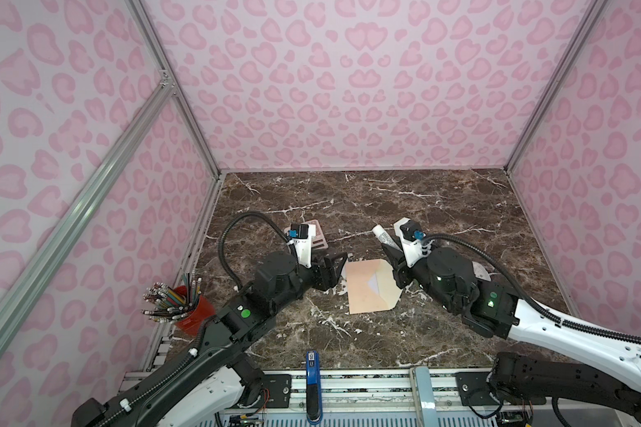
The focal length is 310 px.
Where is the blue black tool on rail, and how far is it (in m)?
(312, 361), 0.756 m
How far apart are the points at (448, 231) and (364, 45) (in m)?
0.652
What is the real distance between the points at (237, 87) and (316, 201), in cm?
46.6
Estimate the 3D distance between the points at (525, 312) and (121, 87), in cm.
101.0
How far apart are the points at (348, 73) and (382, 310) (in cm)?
72.2
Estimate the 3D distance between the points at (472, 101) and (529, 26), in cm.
25.2
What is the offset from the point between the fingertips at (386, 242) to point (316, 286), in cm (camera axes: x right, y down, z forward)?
-15.7, 8.7, -5.0
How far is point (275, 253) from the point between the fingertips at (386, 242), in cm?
26.3
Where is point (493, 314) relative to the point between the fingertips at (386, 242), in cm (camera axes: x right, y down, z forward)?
14.7, 8.6, -20.7
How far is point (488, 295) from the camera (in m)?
0.524
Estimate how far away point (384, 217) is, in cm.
109.1
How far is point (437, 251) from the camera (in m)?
0.534
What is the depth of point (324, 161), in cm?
124.6
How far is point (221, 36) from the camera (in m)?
0.879
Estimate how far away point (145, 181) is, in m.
0.873
